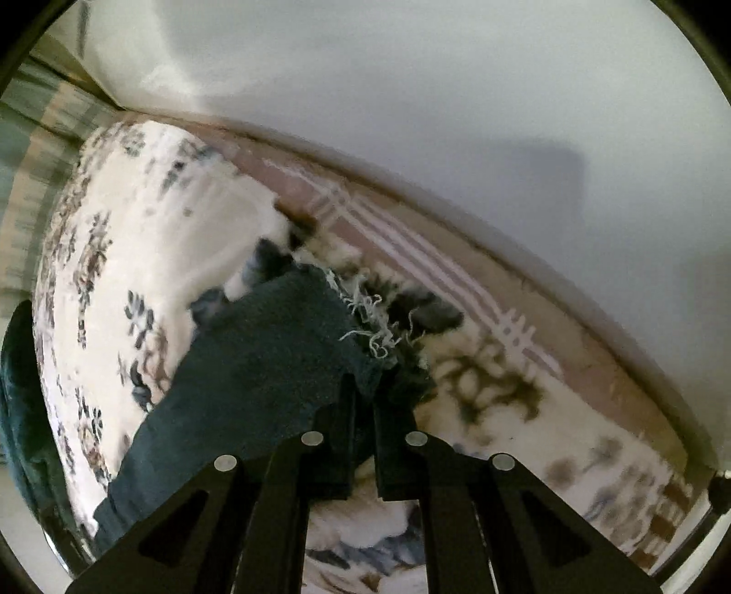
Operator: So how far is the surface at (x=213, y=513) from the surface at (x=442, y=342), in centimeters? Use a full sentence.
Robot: The segment joining the surface at (x=213, y=513) and the surface at (x=442, y=342) has a length of 17.4 centimeters.
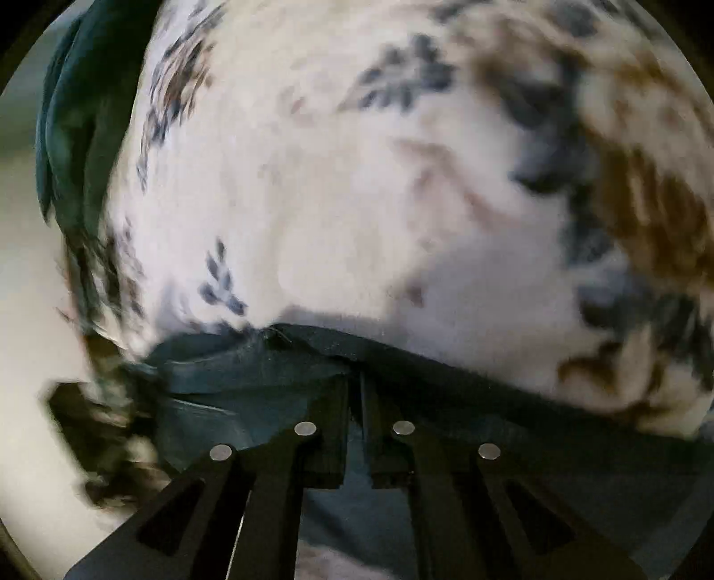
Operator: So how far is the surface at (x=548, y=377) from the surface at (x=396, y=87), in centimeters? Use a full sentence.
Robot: The segment joining the surface at (x=548, y=377) and the surface at (x=396, y=87) has a length of 12.2 centimeters.
